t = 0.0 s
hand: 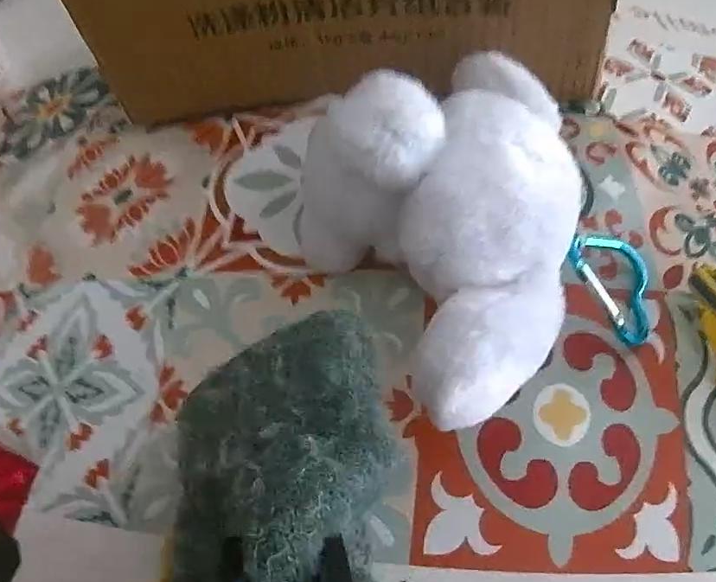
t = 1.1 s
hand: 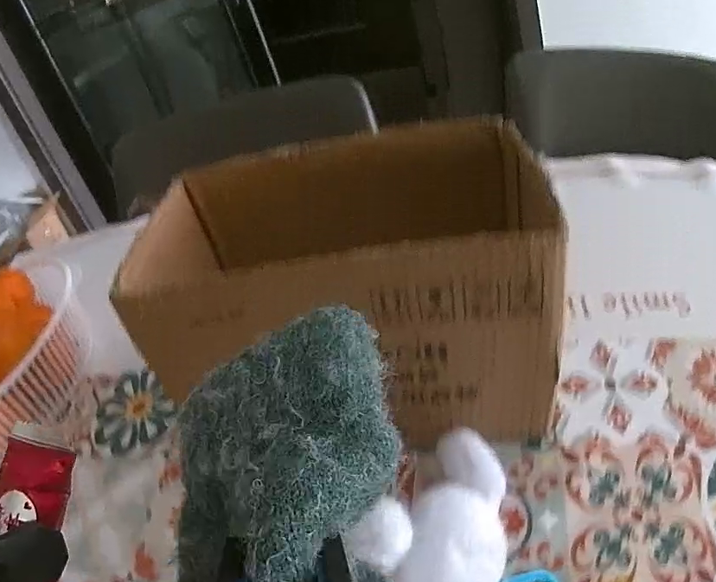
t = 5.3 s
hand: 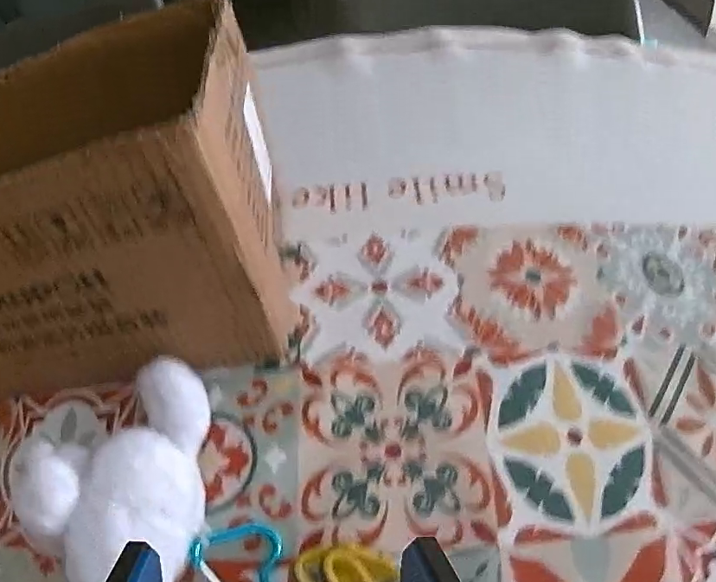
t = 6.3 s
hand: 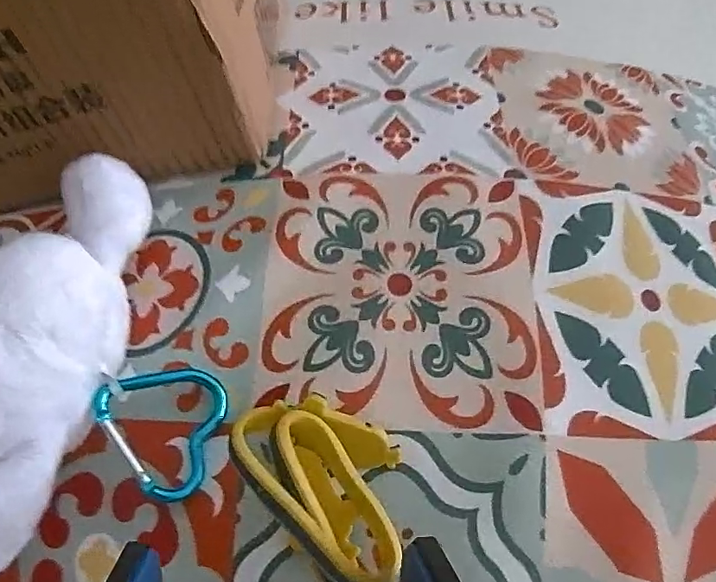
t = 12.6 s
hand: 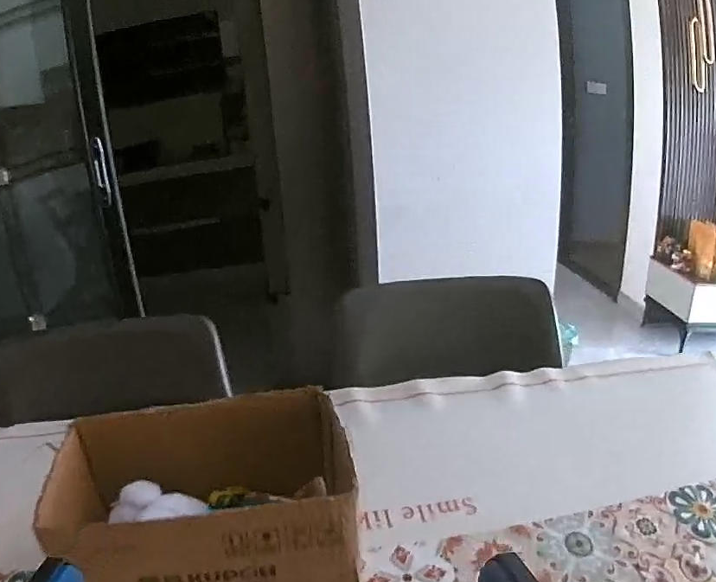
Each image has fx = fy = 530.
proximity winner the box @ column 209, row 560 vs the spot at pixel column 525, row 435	The box @ column 209, row 560
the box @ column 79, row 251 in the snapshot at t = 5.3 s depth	0.20 m
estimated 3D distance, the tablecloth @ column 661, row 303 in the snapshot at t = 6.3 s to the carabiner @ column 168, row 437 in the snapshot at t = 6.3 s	0.18 m
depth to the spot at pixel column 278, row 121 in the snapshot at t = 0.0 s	0.25 m
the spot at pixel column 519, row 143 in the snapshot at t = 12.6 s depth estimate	1.52 m
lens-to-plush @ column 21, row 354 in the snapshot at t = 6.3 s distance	0.13 m
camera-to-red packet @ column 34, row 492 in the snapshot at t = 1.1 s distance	0.12 m
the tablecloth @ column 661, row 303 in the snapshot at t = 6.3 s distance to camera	0.17 m
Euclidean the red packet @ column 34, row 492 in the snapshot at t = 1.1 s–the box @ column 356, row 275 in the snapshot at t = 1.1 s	0.16 m
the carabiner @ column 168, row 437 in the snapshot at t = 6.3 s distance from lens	0.16 m
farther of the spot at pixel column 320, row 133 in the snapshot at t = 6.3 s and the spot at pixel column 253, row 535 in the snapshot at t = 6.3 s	The spot at pixel column 320, row 133 in the snapshot at t = 6.3 s
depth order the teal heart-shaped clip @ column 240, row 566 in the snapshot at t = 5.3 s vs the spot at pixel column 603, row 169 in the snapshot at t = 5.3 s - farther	The spot at pixel column 603, row 169 in the snapshot at t = 5.3 s
